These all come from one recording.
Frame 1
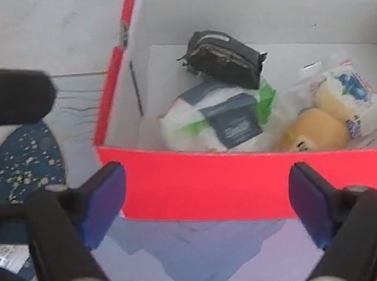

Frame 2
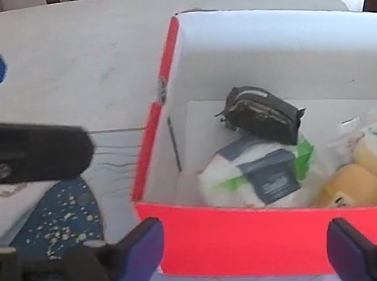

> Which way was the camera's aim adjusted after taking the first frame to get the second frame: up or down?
Up.
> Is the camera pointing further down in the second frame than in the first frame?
No.
